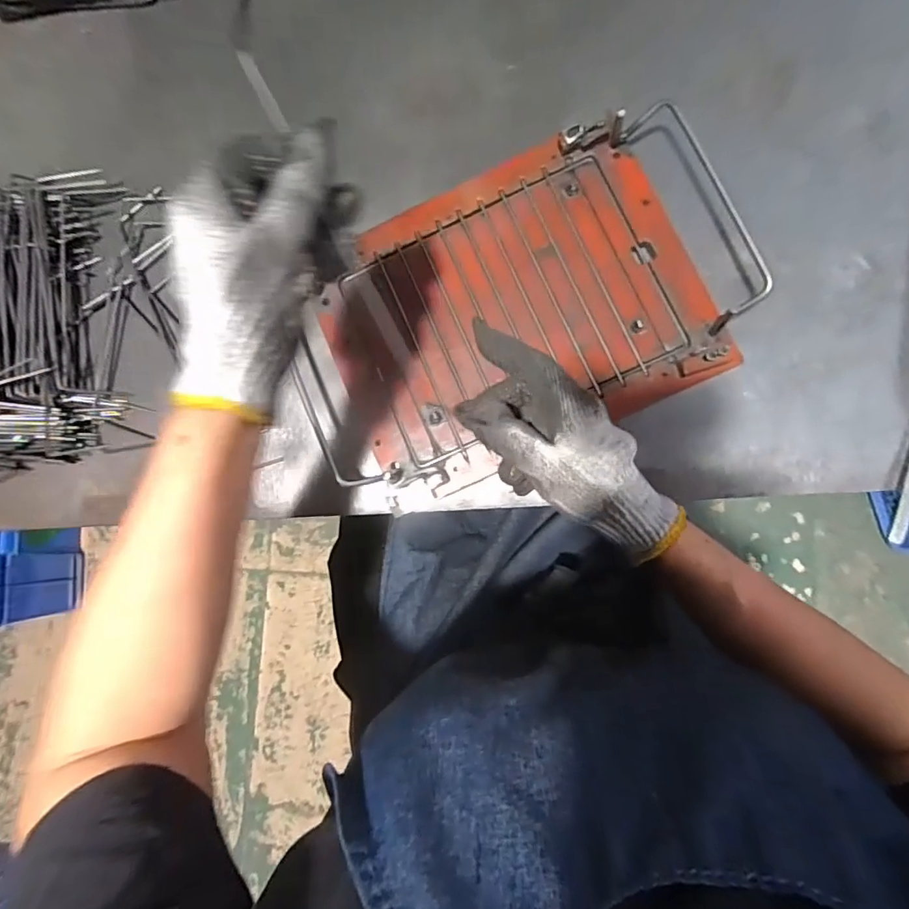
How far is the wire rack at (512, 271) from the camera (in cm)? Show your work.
Edge pixels: (303, 404), (735, 210)
True size ≈ 39.5 cm
Size in pixels = √((735 - 303)² + (404 - 210)²) = 474 px
Focal length ≈ 520 px
Distance = focal length · true size / size in pixels = 520 · 39.5 / 474 = 43.3 cm
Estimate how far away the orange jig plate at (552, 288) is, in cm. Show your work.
Edge pixels: (320, 449), (688, 253)
True size ≈ 35.3 cm
Size in pixels = √((688 - 320)² + (449 - 253)²) = 417 px
Distance = focal length · true size / size in pixels = 520 · 35.3 / 417 = 44.0 cm
